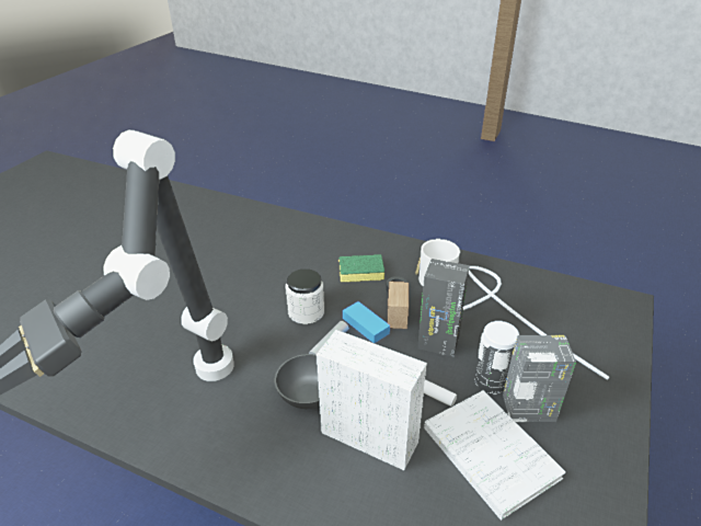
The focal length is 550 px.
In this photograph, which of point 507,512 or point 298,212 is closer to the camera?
point 507,512

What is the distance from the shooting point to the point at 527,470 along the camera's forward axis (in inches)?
36.58

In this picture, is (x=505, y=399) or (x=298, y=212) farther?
(x=298, y=212)

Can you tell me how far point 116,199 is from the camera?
5.575 feet

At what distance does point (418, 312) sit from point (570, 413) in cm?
38.3

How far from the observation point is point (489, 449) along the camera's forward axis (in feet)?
3.156

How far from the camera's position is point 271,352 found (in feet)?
3.870

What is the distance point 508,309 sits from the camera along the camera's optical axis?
4.180 ft

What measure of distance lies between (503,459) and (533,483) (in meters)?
0.060

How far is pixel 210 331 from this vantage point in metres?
1.041

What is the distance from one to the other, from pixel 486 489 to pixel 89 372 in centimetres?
80.8

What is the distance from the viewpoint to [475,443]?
0.973 m

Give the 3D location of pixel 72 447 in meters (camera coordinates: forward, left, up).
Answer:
(1.973, 0.987, -0.656)

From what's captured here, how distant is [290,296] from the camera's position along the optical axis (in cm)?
120.8

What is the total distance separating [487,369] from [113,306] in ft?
2.189

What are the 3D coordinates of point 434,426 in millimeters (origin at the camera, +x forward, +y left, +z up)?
(1001, -151, -295)

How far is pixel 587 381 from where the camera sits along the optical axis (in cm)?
110.6

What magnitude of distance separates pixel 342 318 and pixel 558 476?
548mm

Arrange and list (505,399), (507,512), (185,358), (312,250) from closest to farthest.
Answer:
(507,512) → (505,399) → (185,358) → (312,250)

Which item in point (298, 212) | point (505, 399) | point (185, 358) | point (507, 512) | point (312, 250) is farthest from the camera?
point (298, 212)

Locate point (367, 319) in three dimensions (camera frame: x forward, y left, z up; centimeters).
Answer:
(122.3, -3.7, -12.4)

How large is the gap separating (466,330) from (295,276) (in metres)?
0.396

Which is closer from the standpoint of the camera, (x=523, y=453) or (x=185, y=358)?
(x=523, y=453)
